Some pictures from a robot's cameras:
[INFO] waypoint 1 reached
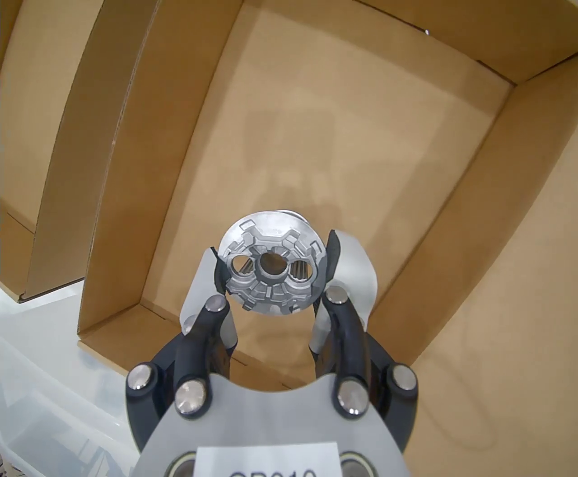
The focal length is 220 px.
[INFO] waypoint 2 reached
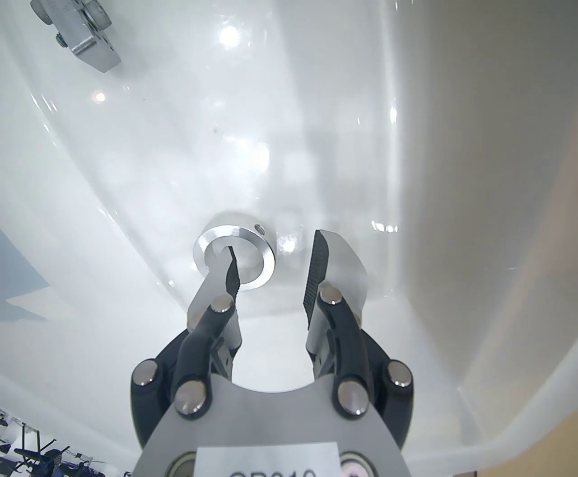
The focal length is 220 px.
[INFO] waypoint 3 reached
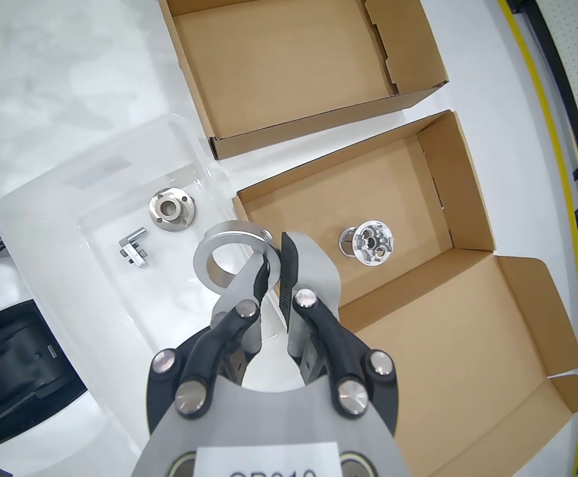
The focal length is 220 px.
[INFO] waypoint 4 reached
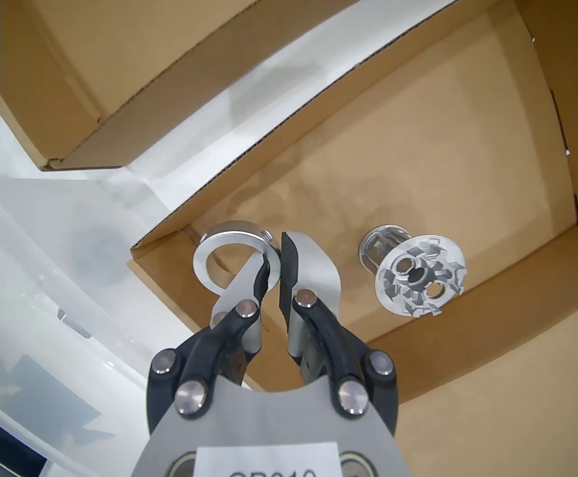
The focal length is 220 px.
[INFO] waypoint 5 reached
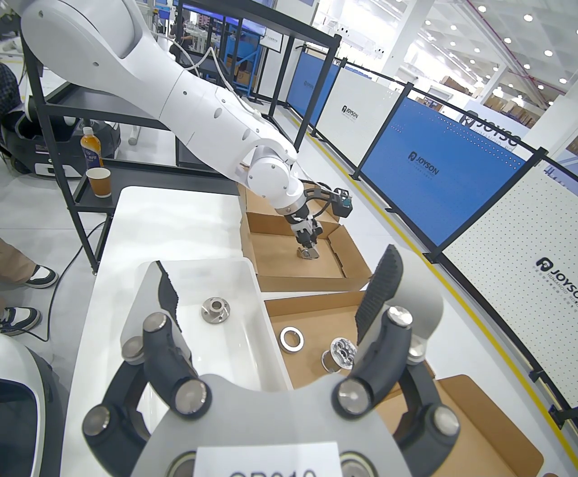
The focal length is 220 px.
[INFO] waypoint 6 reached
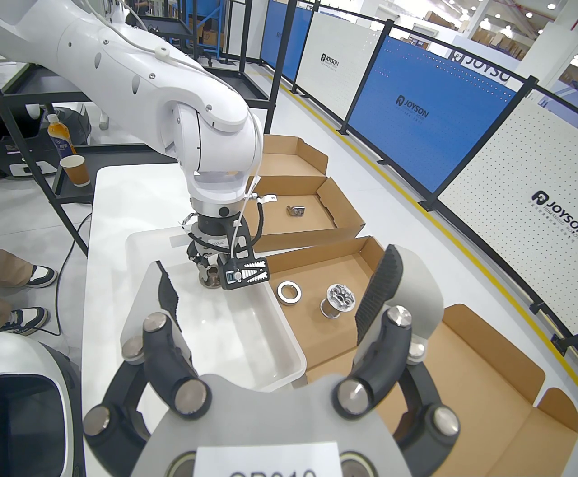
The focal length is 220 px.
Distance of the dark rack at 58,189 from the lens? 60.4 centimetres
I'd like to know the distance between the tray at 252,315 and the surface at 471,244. 118.2 centimetres
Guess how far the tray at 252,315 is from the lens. 39.1 centimetres
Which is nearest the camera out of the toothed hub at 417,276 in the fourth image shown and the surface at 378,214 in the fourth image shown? The toothed hub at 417,276 in the fourth image shown
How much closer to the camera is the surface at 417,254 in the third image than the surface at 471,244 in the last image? 72.2 centimetres
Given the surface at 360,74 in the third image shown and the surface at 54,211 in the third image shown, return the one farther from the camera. The surface at 360,74 in the third image shown
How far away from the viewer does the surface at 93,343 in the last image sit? 30.6 centimetres
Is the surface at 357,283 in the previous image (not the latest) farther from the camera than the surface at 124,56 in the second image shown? Yes
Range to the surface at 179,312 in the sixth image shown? 36.9 centimetres
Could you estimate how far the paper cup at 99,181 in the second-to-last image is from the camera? 62.2 centimetres
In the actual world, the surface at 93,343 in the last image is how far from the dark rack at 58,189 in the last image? 59.4 centimetres
